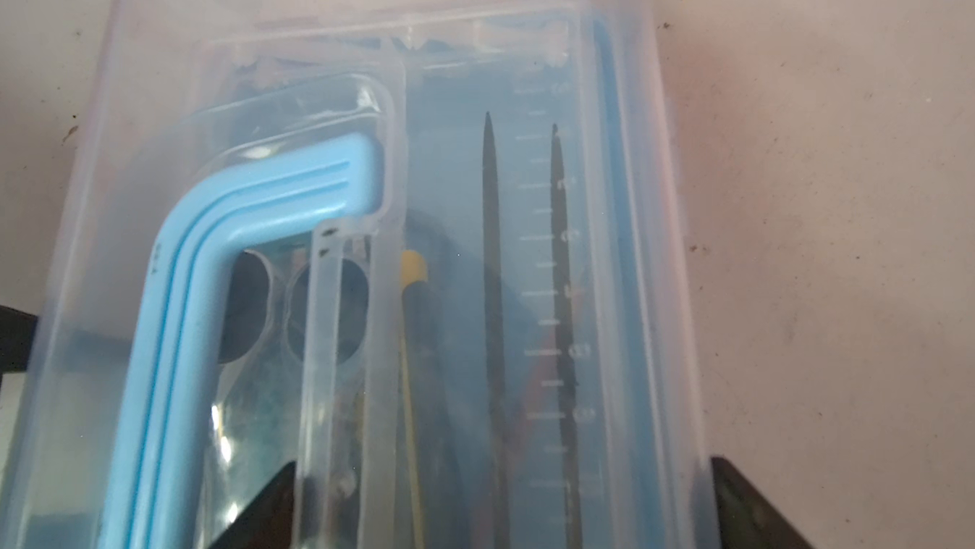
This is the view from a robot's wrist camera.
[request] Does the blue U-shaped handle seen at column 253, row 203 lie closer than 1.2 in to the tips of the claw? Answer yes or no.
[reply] No
